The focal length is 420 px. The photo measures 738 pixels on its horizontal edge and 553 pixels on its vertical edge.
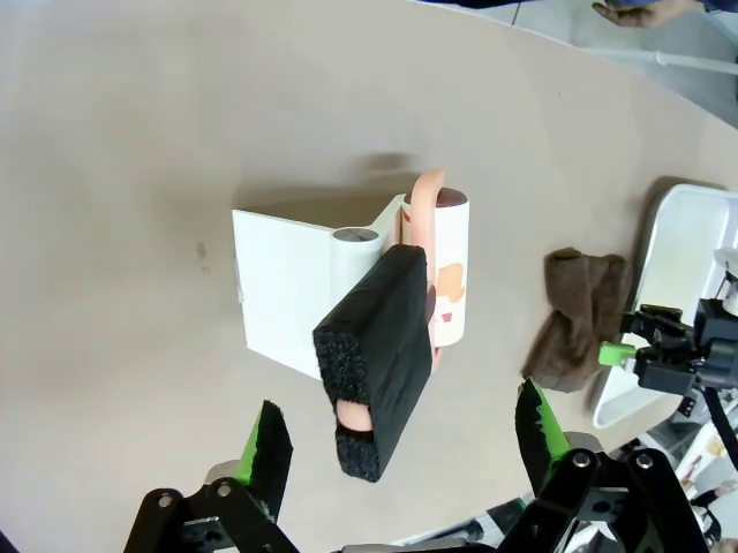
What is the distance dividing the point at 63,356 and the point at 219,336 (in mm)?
123

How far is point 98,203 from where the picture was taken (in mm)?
214

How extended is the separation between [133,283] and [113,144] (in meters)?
0.09

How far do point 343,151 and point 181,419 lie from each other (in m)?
0.24

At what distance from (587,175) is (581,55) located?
0.378 ft

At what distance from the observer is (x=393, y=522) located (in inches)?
18.88

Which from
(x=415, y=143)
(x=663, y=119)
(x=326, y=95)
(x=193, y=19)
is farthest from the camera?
(x=663, y=119)

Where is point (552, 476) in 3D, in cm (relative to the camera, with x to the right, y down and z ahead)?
(4.0, 4.0, 8.2)

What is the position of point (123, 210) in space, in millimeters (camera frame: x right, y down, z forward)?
(-158, -55, 223)

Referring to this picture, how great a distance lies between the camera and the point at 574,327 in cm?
40.4

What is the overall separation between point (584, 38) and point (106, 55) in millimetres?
1363

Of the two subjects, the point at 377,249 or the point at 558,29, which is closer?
the point at 377,249

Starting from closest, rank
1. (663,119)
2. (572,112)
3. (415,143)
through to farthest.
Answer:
1. (415,143)
2. (572,112)
3. (663,119)

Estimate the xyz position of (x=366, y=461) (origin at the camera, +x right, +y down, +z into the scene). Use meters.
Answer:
(-0.005, 0.071, 0.171)

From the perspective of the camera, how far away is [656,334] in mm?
372

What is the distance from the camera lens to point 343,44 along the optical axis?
23.0 centimetres

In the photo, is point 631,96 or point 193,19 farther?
point 631,96

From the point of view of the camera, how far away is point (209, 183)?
238mm

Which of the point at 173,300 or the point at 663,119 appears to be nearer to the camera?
the point at 173,300

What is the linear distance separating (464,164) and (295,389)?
223 millimetres

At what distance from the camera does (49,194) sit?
197 mm

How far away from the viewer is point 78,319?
237mm

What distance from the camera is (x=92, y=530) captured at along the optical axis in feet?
1.03
